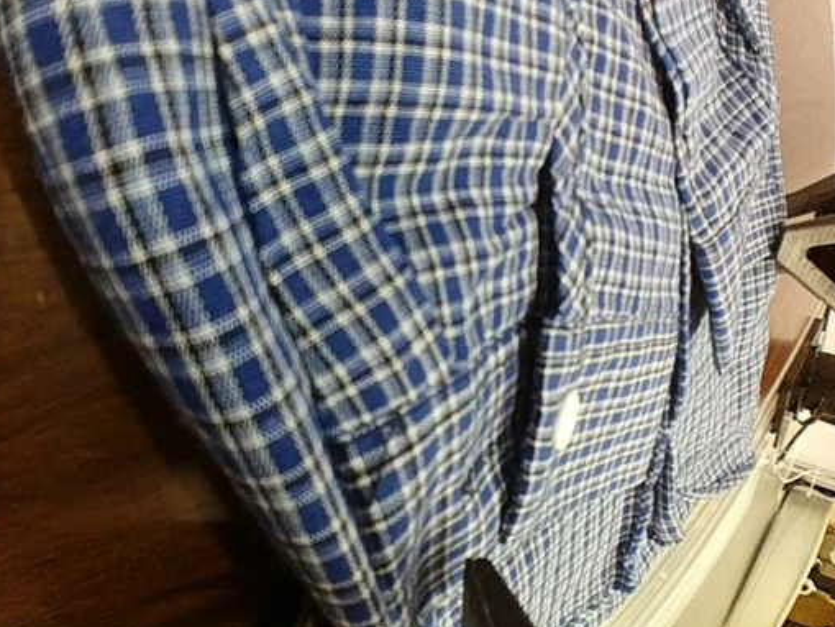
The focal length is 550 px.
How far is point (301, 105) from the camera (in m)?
0.062
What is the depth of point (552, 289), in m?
0.097
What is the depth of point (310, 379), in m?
0.069
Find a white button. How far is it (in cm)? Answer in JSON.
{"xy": [570, 411], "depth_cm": 11.0}
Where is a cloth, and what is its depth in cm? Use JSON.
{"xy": [410, 164], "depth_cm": 7.5}
